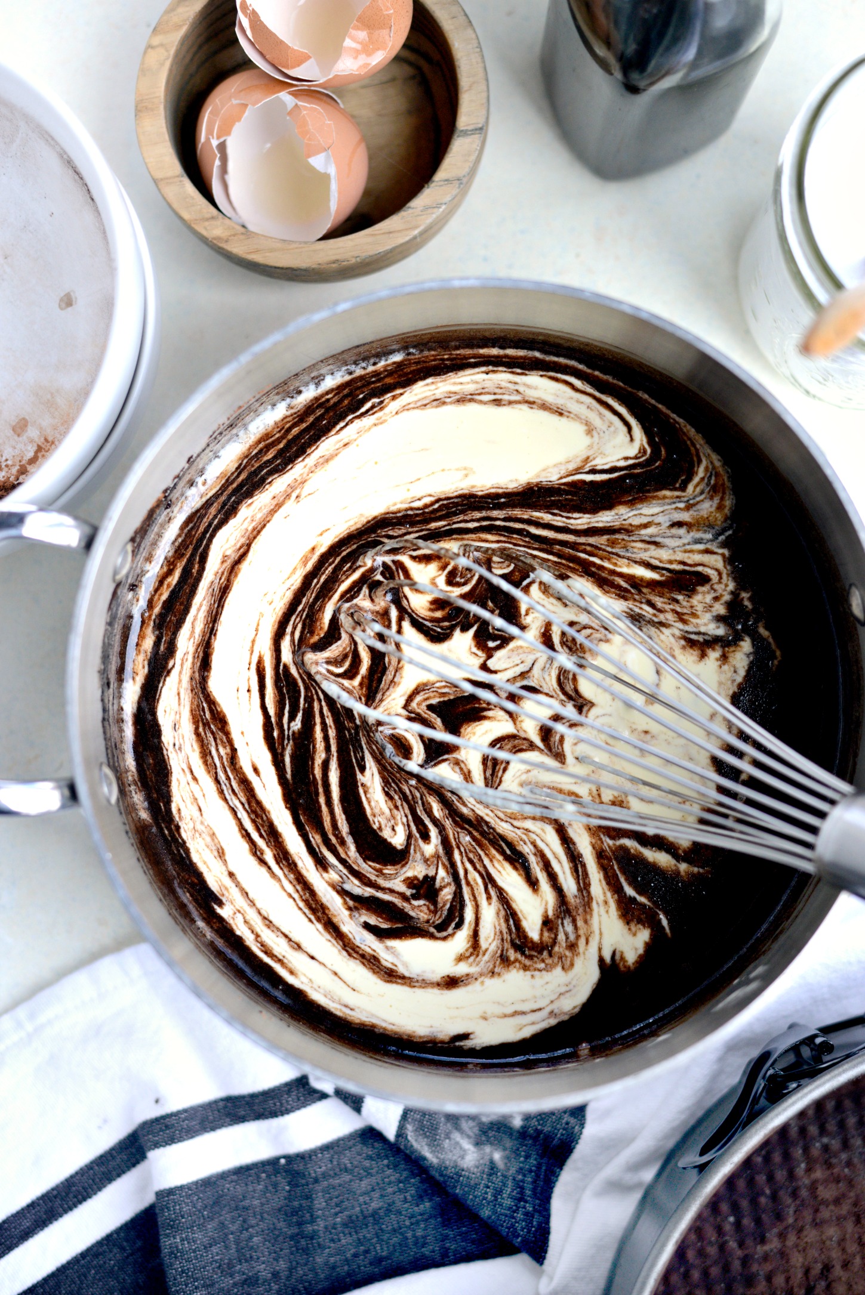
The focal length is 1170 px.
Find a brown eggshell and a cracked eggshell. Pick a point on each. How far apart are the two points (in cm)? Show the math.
Brown eggshell: pixel (309, 126), depth ≈ 31.8 cm
Cracked eggshell: pixel (280, 157), depth ≈ 32.4 cm
Difference across the image ≈ 1.0 cm
Depth difference = 32.4 - 31.8 = 0.6 cm
Straight-line distance = √(difference across the image² + depth difference²) = √(1.0² + 0.6²) = 1.2 cm
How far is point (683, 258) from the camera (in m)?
0.338
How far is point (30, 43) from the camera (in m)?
0.345
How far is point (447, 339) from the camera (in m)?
0.319
